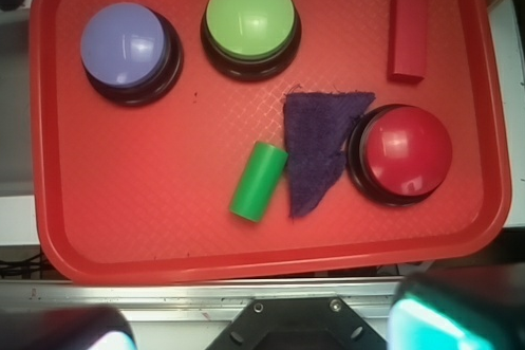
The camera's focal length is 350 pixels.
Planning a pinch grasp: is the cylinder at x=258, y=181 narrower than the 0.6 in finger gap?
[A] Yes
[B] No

B

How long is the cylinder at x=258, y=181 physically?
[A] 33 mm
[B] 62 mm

B

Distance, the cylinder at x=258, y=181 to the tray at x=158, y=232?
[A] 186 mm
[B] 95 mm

B

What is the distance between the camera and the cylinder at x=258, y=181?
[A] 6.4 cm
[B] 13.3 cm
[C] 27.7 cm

C

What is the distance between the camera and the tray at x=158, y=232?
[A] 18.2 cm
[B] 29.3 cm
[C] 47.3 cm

B

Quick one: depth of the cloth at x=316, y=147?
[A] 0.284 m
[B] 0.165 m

A

